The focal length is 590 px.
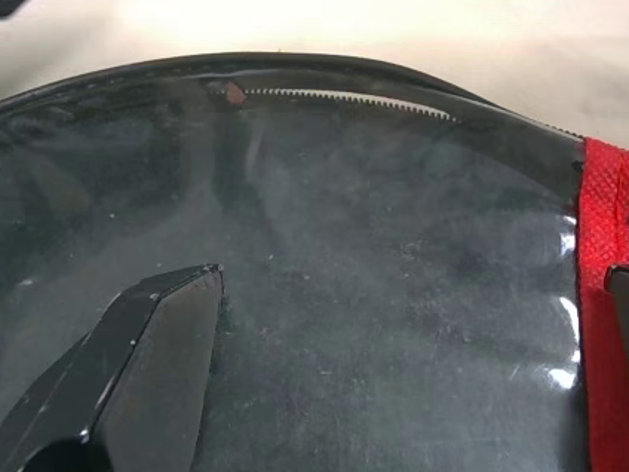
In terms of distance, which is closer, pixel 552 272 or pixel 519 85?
pixel 552 272

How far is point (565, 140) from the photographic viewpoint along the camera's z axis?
0.125 m

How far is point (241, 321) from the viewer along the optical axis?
110 mm

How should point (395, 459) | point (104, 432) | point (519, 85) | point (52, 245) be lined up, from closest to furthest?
1. point (104, 432)
2. point (395, 459)
3. point (52, 245)
4. point (519, 85)

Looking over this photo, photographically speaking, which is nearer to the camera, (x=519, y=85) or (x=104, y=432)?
(x=104, y=432)

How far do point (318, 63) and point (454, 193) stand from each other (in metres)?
0.053

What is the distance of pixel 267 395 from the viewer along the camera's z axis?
10.1 cm

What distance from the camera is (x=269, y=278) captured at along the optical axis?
0.117 meters

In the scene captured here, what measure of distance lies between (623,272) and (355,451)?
55 millimetres

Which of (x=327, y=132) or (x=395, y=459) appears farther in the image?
(x=327, y=132)

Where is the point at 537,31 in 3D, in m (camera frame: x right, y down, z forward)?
(0.087, -0.080, 0.218)

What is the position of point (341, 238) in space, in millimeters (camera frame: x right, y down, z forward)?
(6, 1, 122)

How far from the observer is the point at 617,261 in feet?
0.355

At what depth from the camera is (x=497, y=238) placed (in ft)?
0.385

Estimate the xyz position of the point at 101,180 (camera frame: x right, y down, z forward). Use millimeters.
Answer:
(-49, -13, 139)

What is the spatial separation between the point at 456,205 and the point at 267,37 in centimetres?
12.6

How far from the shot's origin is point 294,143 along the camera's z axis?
0.462ft

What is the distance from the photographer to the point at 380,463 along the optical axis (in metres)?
0.093

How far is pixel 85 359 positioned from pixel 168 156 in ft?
0.265

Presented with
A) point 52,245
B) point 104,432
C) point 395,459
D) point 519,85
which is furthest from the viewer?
point 519,85

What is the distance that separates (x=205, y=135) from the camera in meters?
0.145

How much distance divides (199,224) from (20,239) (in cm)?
3.7

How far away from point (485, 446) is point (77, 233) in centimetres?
9.3
